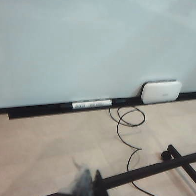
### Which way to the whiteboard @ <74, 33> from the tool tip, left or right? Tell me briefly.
Compared with the jaws, the whiteboard @ <74, 33> is off to the left.

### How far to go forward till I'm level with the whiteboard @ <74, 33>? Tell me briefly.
The axial distance from the jaws to the whiteboard @ <74, 33> is 39.6cm.

